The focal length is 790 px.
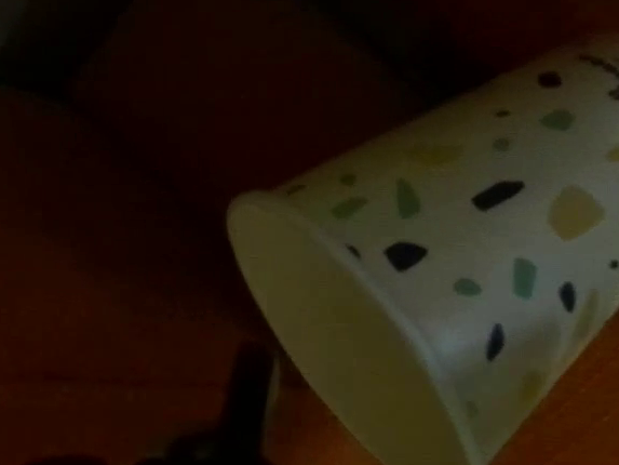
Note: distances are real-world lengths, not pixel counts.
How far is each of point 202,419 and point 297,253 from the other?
0.047 m

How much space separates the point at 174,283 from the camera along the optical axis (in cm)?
22.1

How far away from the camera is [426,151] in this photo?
0.586 ft

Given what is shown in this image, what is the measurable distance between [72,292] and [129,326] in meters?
0.015

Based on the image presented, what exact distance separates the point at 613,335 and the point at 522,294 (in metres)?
0.090

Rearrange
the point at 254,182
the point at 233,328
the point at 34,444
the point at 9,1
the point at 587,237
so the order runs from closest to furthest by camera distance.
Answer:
the point at 34,444, the point at 587,237, the point at 233,328, the point at 254,182, the point at 9,1

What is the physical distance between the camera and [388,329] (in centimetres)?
15.4

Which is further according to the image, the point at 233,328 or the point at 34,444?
the point at 233,328

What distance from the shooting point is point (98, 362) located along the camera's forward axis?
17.2cm

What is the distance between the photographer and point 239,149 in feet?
0.918

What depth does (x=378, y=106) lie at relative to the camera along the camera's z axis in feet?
0.867

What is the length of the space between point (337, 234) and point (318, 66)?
0.401 feet

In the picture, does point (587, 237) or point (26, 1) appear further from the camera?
point (26, 1)

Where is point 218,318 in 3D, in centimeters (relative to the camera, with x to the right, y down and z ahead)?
(-2.5, 2.4, 22.1)

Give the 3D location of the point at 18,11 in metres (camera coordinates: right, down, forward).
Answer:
(-0.111, -0.084, 0.312)

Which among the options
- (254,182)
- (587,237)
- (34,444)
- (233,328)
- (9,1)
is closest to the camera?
(34,444)

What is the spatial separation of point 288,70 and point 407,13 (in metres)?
0.050

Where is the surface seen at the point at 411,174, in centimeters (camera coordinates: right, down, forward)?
(2.2, -1.3, 17.3)

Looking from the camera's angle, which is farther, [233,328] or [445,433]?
[233,328]

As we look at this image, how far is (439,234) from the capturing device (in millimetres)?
162

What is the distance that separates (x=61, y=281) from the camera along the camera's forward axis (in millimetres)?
187

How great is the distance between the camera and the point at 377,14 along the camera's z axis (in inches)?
11.50

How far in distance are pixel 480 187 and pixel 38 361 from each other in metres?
0.098
